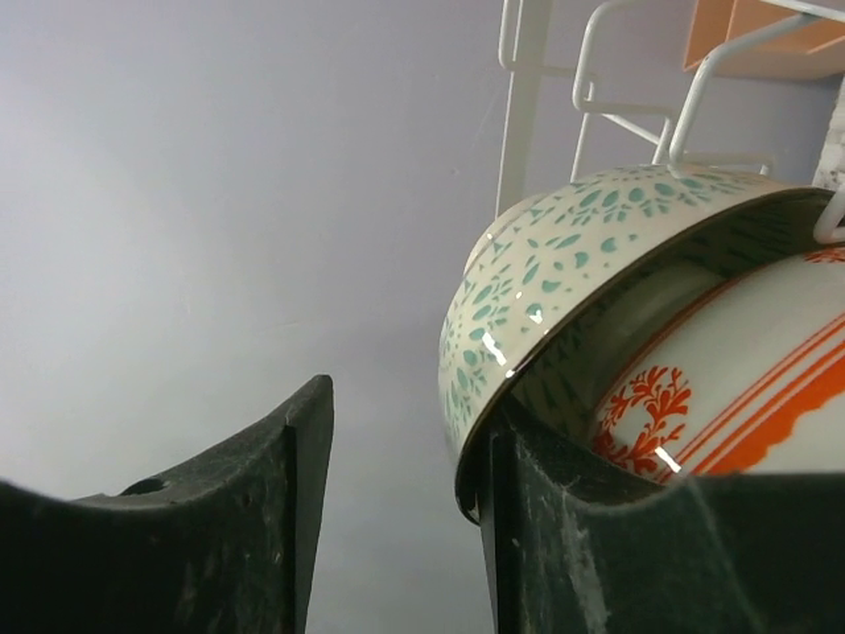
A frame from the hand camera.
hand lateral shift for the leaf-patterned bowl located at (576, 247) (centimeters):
right: 3.8
